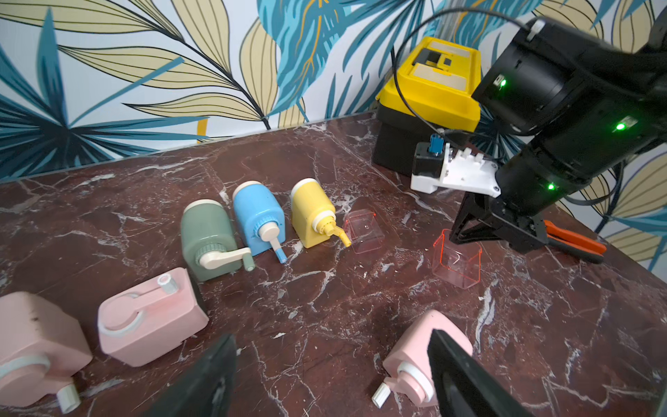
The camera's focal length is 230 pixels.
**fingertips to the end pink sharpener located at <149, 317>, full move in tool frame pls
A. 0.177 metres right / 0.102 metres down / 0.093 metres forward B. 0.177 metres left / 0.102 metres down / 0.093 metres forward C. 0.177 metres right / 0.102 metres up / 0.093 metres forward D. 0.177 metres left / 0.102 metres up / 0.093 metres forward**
B.

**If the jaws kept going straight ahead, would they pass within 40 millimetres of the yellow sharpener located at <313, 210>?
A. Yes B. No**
B.

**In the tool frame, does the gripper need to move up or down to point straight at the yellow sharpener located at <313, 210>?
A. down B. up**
A.

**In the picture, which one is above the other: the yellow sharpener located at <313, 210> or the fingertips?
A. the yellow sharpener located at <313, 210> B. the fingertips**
A.

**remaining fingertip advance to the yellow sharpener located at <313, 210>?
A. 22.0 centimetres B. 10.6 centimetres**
A.

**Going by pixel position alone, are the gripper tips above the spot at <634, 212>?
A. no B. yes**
A.

